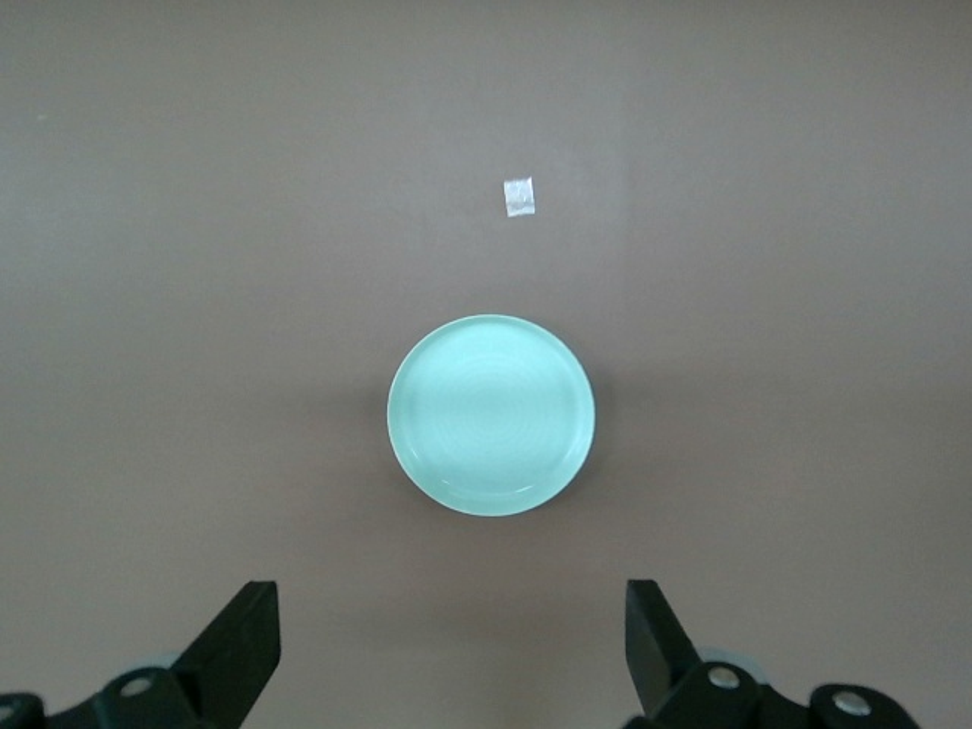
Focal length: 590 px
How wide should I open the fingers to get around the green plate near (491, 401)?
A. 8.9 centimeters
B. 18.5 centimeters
B
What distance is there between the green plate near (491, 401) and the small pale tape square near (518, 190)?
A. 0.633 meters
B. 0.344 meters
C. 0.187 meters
C
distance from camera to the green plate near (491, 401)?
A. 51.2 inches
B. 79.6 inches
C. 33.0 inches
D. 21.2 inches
D
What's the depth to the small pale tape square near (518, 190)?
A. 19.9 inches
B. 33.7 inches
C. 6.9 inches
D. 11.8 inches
A
